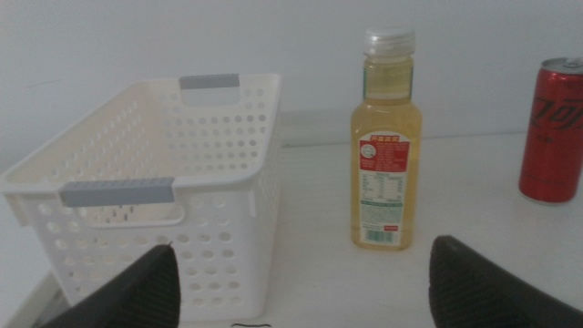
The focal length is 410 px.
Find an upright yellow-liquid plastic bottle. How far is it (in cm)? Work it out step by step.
Pixel: (385, 145)
Opposite edges: (386, 28), (386, 250)
Size in the image = 250 − 28 = 222 px
True size ≈ 20.3 cm
Depth = focal length × true size ÷ size in the image = 410 × 20.3 ÷ 222 = 37.5 cm
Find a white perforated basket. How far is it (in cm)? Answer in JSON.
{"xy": [137, 186], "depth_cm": 25.6}
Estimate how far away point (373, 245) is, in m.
0.398
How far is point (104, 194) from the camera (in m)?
0.260
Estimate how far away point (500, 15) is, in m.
0.544
